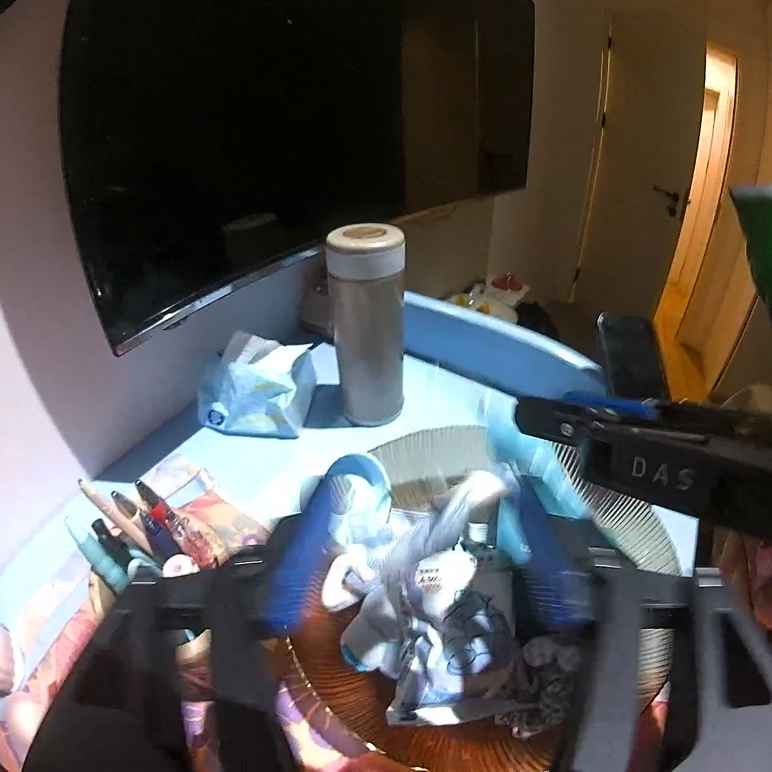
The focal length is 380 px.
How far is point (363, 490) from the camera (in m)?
0.268
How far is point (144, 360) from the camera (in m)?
0.334
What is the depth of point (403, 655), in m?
0.179
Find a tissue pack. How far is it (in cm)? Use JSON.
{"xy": [254, 385], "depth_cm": 36.2}
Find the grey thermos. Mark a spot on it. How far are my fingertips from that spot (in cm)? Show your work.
Where the fingertips would meet: pixel (420, 484), depth ≈ 13.1 cm
Grey thermos: pixel (365, 324), depth ≈ 32.7 cm
Ahead = object depth - fingertip depth = 32.7 - 13.1 = 19.6 cm
Right of the fingertips ≈ -4.9 cm
Down from the fingertips ≈ -9.0 cm
Total distance = √(ahead² + right² + down²) = √(19.6² + (-4.9)² + (-9.0)²) = 22.1 cm
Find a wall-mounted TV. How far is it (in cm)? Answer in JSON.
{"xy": [278, 132], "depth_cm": 26.3}
